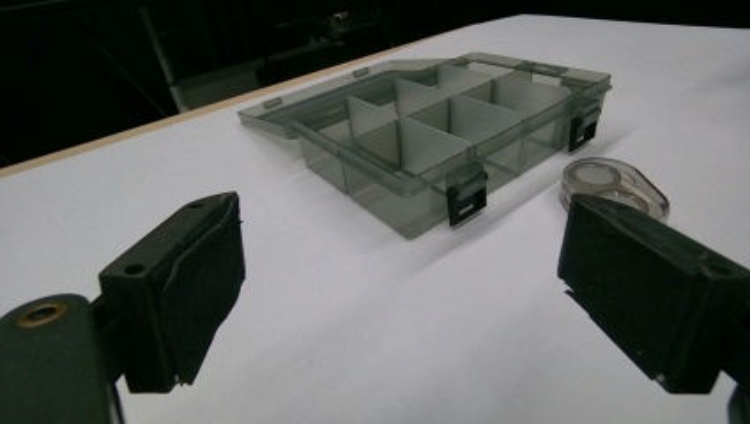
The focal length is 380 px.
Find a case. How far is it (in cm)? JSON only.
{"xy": [423, 129], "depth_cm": 23.5}
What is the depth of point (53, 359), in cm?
5.2
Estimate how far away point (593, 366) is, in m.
0.141
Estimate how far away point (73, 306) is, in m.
0.062
